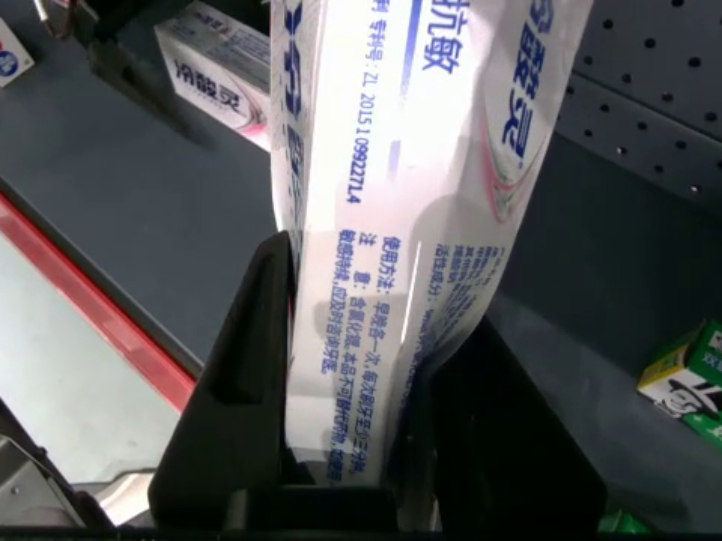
I want to know how far pixel 593,211 is from pixel 263,196. Give it in cm. Roughly is fine.

roughly 23 centimetres

how far away is pixel 263,196 from the camera in this shot
Give it in cm. Roughly is fine.

roughly 35 centimetres

What's the distance from my viewpoint to pixel 554,368? Give it in cm. Roughly is fine.

roughly 31 centimetres

Estimate depth: pixel 95,113. Give it in cm. Roughly is fine.

roughly 39 centimetres

I'd like the distance from the camera to pixel 593,211. Give it in cm. Roughly is fine.

roughly 35 centimetres

